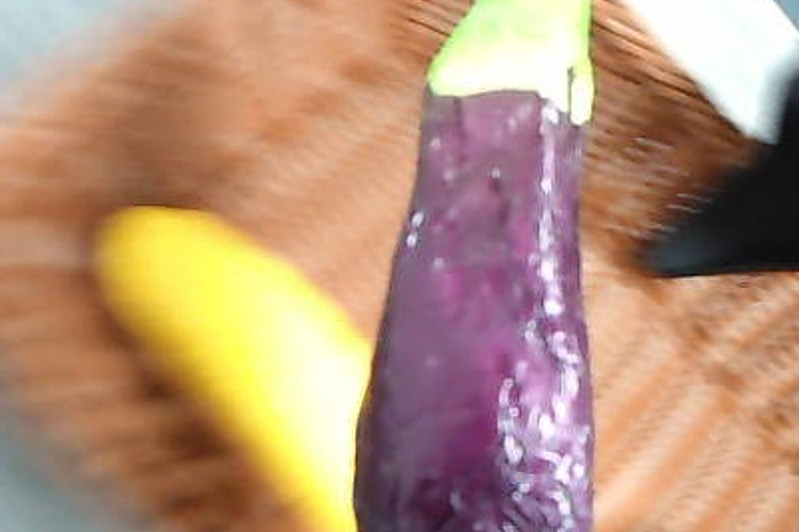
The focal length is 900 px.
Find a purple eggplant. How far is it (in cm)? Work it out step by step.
Location: (484, 449)
Opposite edges: (368, 391), (590, 385)
Size in the image = √((590 − 368)² + (391 − 385)²) = 222 px
Actual size ≈ 2.4 cm
Depth = focal length × actual size / size in the image = 900 × 2.4 / 222 = 9.7 cm
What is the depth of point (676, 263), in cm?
32.0
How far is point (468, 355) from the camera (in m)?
0.10
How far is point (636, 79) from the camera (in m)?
0.33
